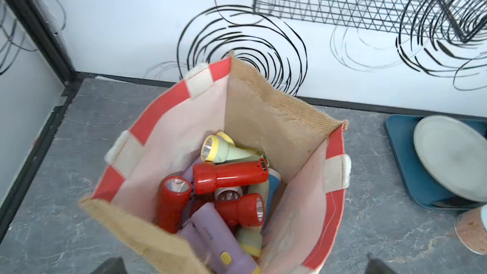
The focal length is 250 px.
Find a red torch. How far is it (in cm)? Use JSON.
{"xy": [173, 198], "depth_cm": 36.7}
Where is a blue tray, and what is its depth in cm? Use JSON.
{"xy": [426, 192], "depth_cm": 53.3}
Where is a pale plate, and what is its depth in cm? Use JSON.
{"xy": [458, 156], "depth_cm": 57.8}
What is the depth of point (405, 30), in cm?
51.3
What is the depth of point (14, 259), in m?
0.397
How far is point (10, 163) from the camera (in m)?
0.493
